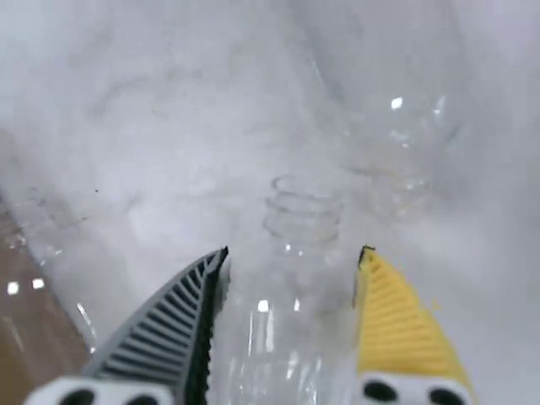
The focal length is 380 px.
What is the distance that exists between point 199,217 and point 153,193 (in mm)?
19

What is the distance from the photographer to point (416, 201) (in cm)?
13.1

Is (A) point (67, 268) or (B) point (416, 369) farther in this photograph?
(A) point (67, 268)

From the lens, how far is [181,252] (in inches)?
6.04

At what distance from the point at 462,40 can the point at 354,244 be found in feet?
0.240

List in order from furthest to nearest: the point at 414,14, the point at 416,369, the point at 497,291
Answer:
the point at 497,291, the point at 414,14, the point at 416,369

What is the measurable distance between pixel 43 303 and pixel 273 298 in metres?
0.097

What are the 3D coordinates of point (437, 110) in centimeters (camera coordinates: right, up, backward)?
(5.2, 2.9, -11.9)

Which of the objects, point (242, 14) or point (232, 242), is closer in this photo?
point (242, 14)

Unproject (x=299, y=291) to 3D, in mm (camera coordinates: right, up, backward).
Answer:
(12, -34, -152)

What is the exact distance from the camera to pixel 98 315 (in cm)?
17.2

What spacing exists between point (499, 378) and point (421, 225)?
76 millimetres

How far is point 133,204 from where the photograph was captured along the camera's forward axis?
0.148 metres

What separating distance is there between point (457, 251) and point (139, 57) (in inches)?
5.05

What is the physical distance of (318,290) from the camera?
5.92 inches

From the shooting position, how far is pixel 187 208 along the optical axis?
0.477ft

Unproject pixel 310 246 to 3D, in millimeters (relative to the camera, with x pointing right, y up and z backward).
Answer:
(15, -16, -144)

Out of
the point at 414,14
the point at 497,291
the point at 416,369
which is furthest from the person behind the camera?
the point at 497,291

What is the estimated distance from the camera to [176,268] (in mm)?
156

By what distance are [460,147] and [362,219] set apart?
39 mm

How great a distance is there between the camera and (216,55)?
0.403 feet

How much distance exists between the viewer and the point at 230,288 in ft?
0.513

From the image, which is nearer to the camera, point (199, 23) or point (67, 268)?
point (199, 23)
